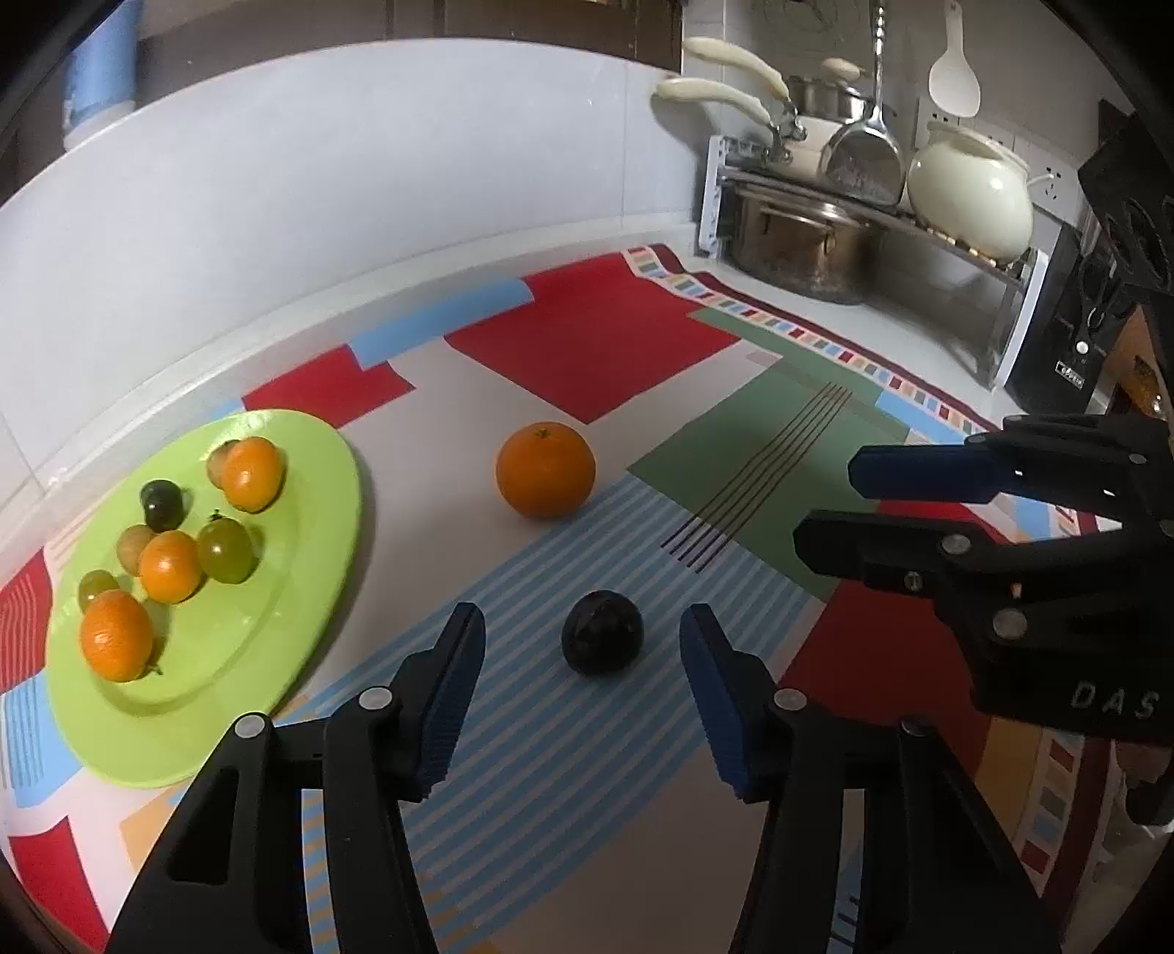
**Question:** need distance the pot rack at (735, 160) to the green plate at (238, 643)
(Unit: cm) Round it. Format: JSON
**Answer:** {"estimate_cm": 63}

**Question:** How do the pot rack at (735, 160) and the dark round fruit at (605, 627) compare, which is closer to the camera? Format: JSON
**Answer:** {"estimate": "dark round fruit"}

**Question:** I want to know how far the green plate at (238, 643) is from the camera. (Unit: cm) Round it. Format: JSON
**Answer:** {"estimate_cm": 13}

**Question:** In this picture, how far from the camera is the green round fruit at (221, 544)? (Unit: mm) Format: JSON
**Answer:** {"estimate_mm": 140}

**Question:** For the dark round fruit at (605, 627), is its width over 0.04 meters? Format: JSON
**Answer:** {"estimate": false}

